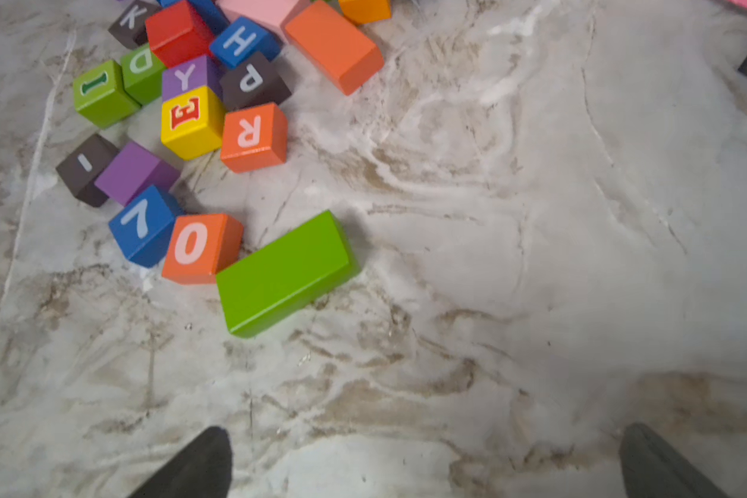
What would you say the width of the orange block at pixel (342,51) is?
0.031 m
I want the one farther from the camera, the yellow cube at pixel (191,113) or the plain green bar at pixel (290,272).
the yellow cube
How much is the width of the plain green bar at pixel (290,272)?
0.031 m
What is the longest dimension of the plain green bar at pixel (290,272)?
0.062 m
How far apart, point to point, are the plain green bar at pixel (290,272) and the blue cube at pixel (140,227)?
0.091 m
